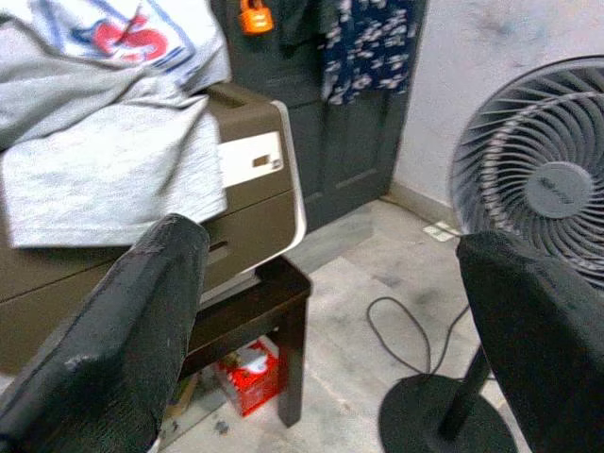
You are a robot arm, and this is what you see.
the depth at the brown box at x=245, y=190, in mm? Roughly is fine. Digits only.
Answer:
474
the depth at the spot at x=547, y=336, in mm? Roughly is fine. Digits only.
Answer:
67
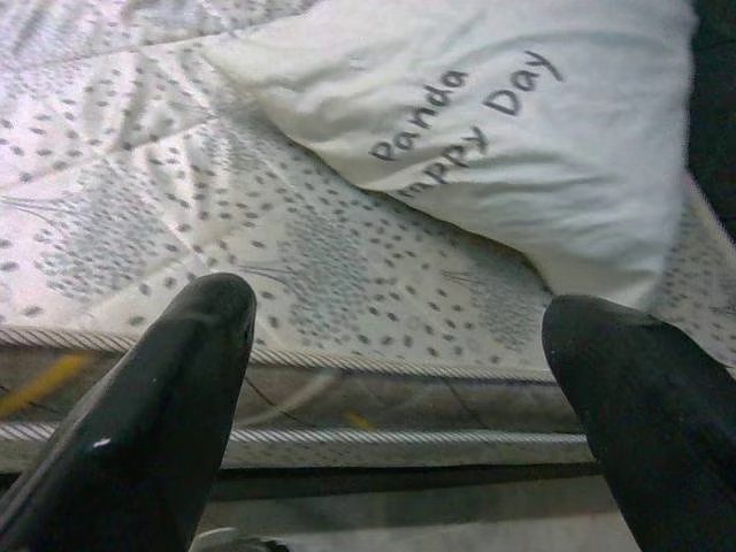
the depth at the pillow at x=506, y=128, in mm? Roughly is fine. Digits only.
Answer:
330
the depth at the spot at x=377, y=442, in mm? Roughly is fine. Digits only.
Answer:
376
